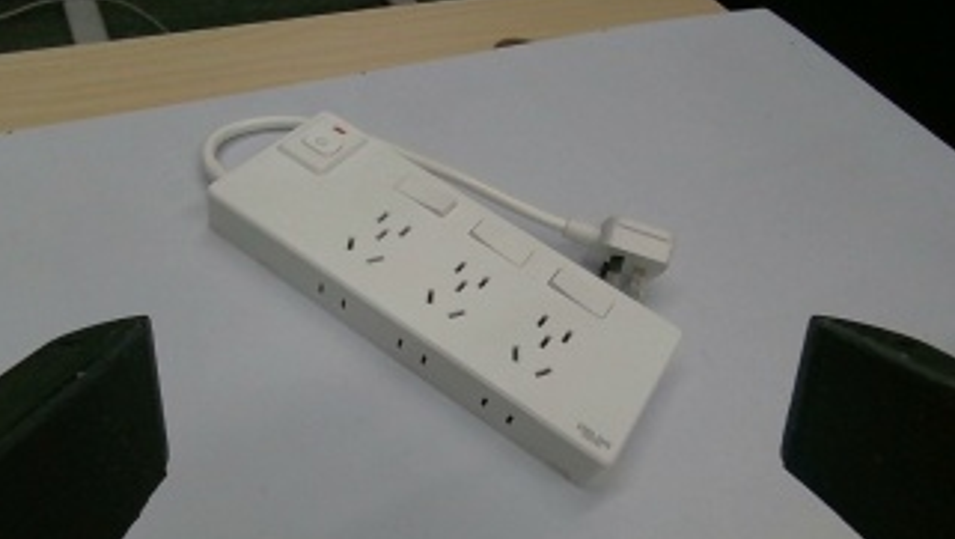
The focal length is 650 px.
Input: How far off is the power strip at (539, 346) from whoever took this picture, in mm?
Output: Around 274 millimeters.
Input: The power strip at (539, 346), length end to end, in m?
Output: 0.212 meters.
